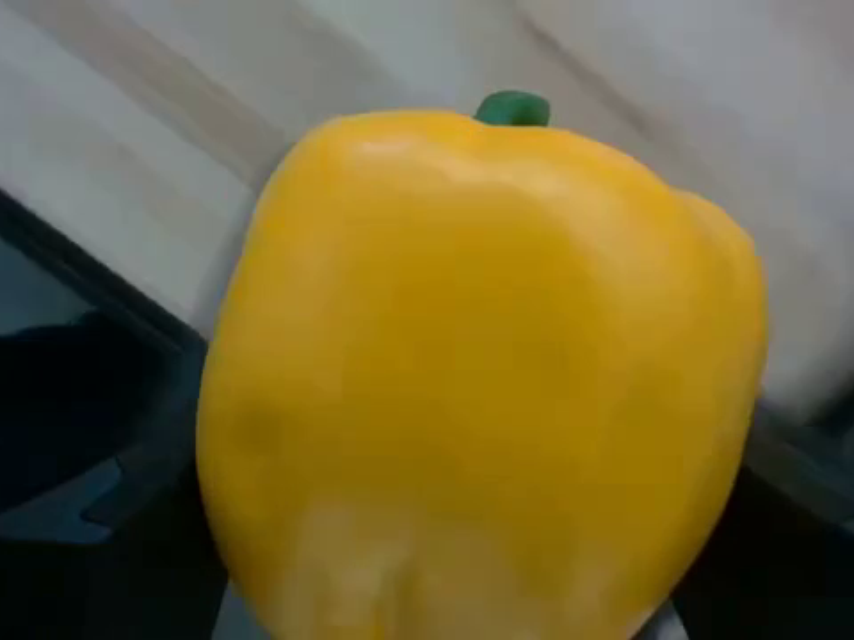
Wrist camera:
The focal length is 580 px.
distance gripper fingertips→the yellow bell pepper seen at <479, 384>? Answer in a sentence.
The gap from the gripper tips to the yellow bell pepper seen at <479, 384> is around 4.8 centimetres.

